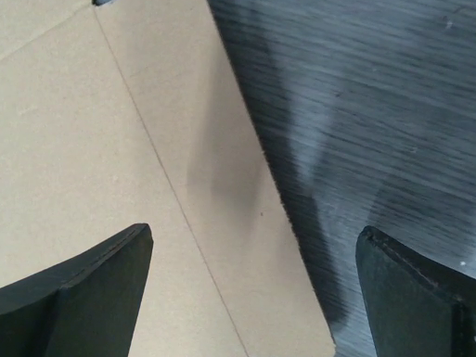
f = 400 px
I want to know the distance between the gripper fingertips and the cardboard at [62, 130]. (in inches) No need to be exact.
approx. 4 inches

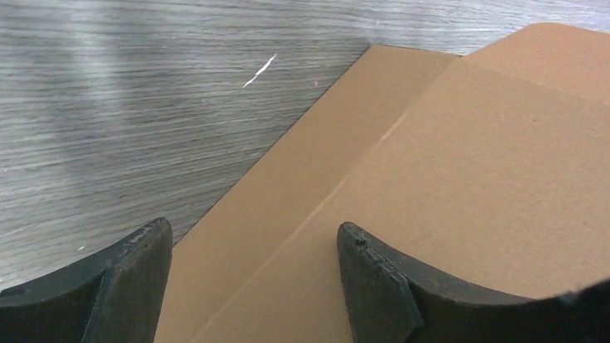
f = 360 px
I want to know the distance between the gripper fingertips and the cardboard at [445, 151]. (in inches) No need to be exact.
approx. 3 inches

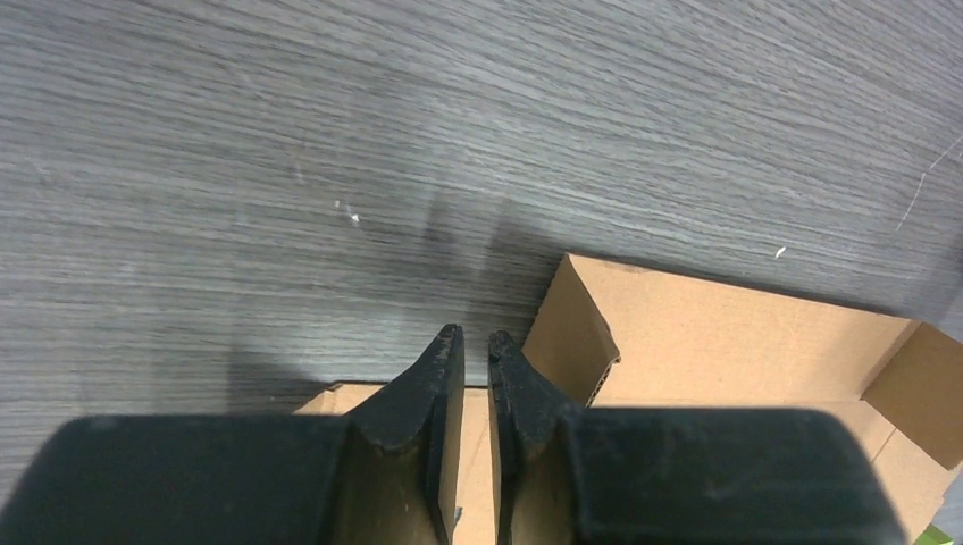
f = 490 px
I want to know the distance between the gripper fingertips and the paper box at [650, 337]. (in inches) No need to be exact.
approx. 4 inches

